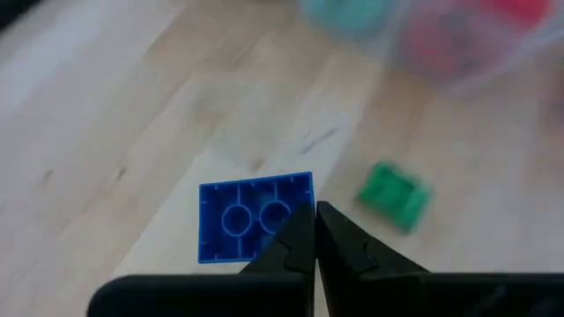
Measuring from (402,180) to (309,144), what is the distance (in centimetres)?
7.2

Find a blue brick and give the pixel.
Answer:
[256, 217]

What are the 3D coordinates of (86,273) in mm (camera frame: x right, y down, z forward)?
(-126, 72, 181)

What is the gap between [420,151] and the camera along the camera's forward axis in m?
0.223

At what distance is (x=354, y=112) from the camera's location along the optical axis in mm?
231

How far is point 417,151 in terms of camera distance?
22.2 centimetres

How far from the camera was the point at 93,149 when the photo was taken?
0.685ft

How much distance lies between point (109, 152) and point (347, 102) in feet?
0.613

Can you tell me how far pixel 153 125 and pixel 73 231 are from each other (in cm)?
9.0

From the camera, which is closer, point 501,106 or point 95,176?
point 95,176

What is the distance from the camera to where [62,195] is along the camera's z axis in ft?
0.643

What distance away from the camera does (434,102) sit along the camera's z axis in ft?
0.782

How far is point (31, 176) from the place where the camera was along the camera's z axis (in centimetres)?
20.0

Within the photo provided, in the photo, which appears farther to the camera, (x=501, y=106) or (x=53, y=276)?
(x=501, y=106)

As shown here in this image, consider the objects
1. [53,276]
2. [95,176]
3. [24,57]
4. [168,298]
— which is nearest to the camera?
[168,298]

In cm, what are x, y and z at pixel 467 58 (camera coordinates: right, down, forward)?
(13.7, -7.7, 21.1)

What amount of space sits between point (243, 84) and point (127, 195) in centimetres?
12.1

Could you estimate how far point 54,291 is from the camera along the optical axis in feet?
0.579
